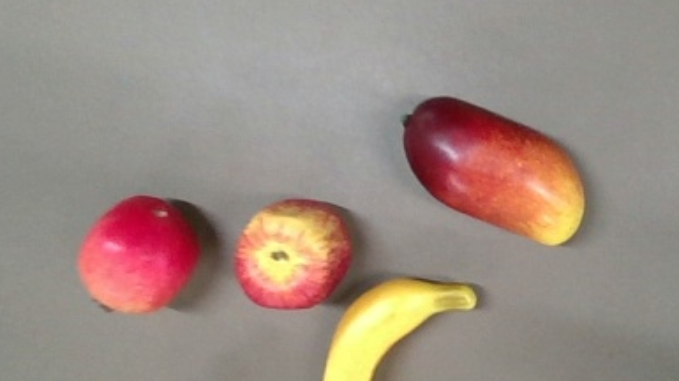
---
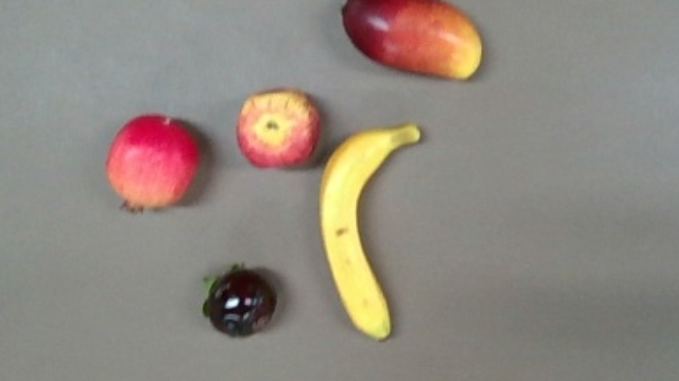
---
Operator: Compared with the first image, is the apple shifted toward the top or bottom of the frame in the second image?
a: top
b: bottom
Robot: a
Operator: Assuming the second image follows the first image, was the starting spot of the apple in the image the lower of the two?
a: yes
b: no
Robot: a
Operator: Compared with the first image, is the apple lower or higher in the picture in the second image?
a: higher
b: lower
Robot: a
